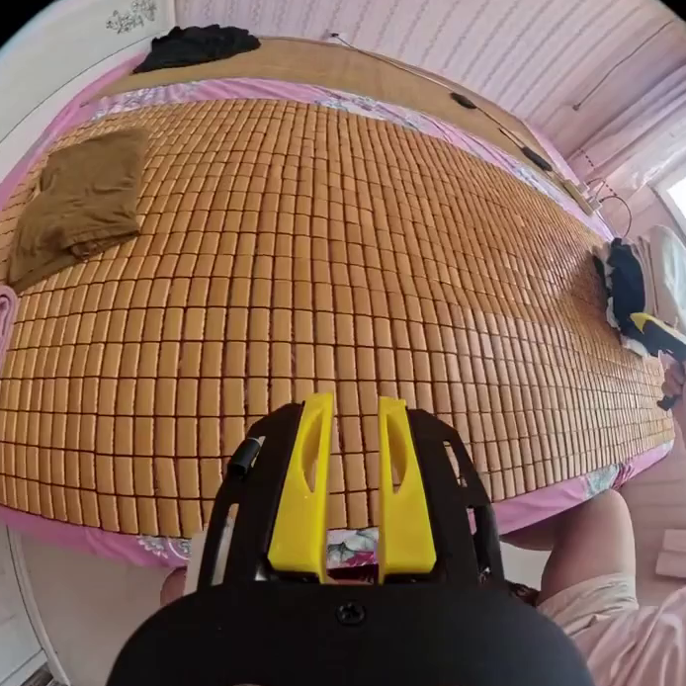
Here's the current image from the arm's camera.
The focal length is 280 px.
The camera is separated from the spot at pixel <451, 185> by 57.8 centimeters.
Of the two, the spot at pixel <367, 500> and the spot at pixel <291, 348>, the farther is the spot at pixel <291, 348>.
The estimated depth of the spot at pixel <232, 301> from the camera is 33.0 centimeters.
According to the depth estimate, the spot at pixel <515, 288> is 49.7 centimeters from the camera.
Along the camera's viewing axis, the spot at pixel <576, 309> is 55.6 centimeters out.
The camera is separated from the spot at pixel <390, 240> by 43.9 centimeters.
